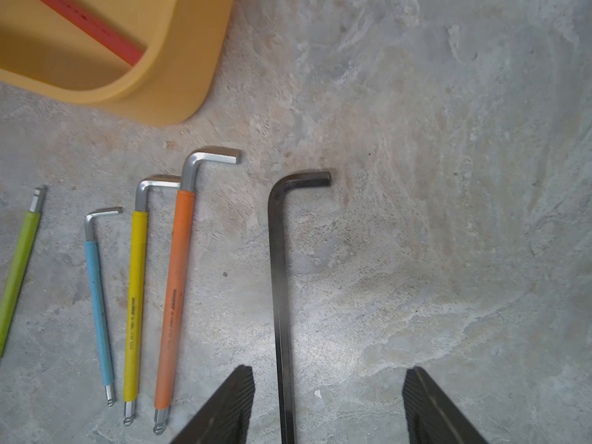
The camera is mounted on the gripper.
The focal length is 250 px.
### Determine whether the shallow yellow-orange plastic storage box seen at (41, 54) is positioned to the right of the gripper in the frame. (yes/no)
No.

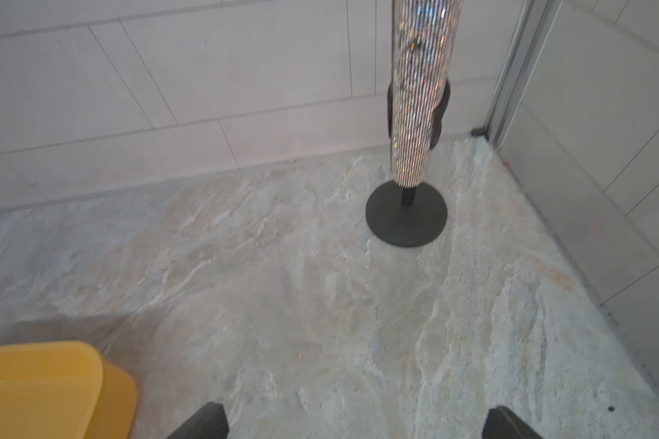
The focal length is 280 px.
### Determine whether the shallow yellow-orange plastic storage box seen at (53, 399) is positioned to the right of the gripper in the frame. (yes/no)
No.

